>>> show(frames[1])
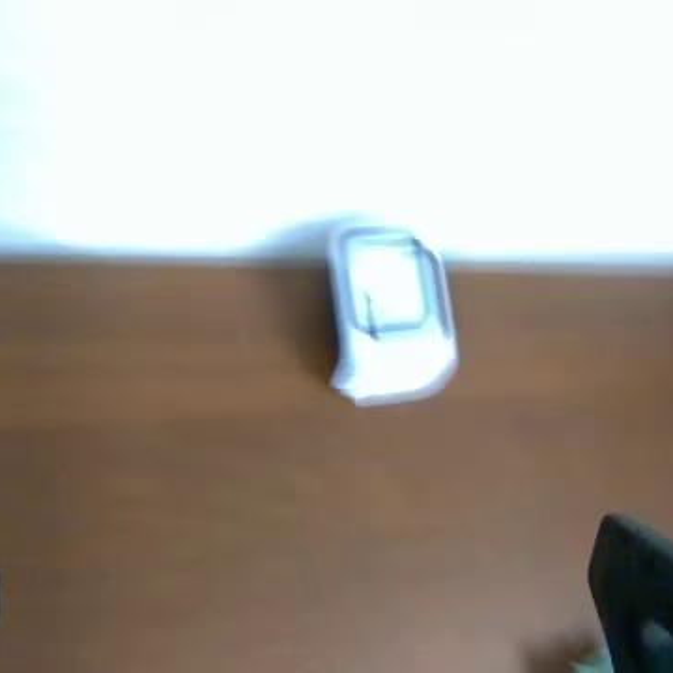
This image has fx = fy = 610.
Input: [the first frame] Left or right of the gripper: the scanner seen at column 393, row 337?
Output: Right, as far as I can tell.
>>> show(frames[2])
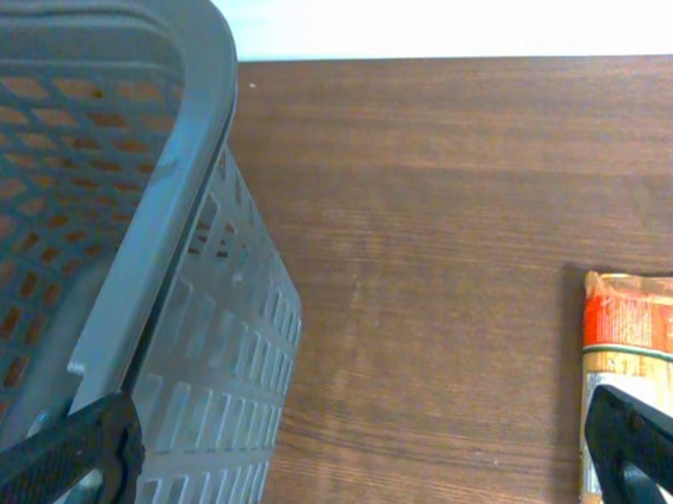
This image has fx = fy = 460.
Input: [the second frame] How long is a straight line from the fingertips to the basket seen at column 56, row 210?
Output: Approximately 384 mm.
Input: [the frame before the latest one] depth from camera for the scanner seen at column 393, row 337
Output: Roughly 499 mm from the viewpoint.
